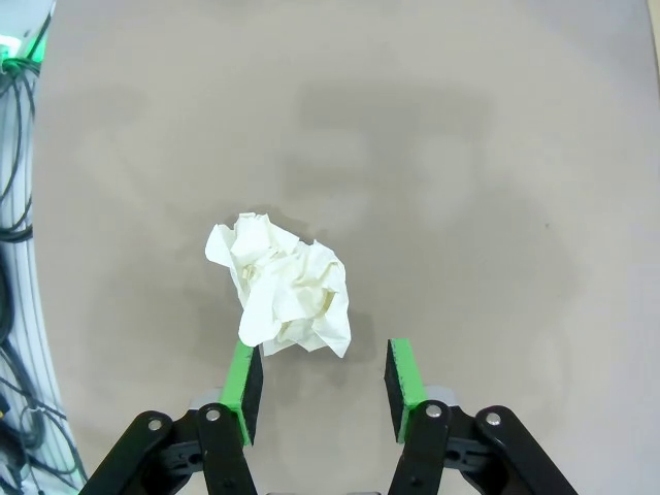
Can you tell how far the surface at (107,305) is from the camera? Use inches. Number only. 7.0
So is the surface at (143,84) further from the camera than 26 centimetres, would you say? Nope.
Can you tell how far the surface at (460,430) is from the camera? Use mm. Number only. 91
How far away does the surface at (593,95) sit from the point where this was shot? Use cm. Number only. 13.1
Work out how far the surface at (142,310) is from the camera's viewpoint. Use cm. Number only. 17.5
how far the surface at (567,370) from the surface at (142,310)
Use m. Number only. 0.219
